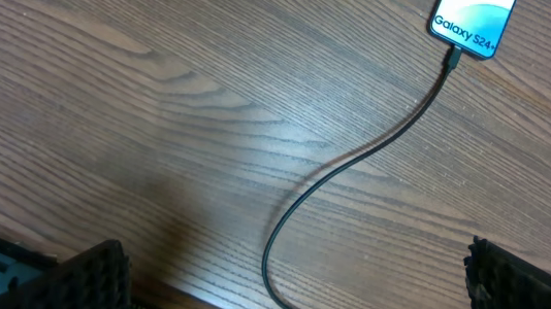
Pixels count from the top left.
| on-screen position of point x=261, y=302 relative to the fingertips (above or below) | below |
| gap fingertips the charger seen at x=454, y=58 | 31.4 centimetres |
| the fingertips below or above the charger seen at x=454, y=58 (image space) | below |
